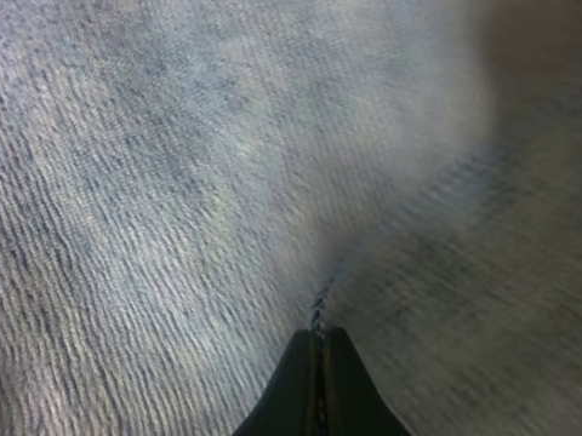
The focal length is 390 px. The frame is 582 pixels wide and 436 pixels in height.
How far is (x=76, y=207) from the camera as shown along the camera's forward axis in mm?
105

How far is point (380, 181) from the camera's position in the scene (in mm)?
100

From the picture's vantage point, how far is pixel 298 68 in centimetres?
9.9

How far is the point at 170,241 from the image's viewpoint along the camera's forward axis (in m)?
0.105

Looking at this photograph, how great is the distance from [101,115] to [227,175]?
0.035 metres

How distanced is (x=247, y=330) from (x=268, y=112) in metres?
0.057

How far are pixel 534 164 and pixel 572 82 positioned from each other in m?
0.023

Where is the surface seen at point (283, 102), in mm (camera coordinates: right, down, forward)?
(-2, -30, 100)

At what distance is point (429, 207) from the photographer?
0.101m

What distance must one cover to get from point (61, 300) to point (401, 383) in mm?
93

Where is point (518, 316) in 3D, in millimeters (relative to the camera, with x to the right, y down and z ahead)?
(61, 26, 101)

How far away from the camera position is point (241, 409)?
10.8 centimetres

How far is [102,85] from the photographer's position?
0.102m

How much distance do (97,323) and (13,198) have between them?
3.9 centimetres

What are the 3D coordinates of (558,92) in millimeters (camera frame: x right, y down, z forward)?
(70, -33, 97)

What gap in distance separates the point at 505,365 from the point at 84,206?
0.388 feet

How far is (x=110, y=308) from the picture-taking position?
10.7cm

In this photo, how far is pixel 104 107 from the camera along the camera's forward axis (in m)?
0.102
